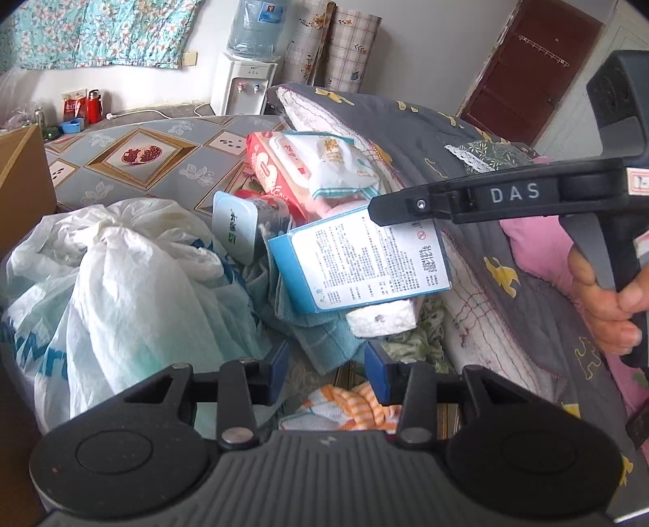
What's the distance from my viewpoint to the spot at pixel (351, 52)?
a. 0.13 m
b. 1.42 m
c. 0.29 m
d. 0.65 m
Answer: b
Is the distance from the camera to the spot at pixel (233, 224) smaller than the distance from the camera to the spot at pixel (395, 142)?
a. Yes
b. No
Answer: a
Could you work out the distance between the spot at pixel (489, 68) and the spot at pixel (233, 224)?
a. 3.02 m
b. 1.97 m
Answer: a
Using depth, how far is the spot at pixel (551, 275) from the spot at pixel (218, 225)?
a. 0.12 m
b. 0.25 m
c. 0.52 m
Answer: c
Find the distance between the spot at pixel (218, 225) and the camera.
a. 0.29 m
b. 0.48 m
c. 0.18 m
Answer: a
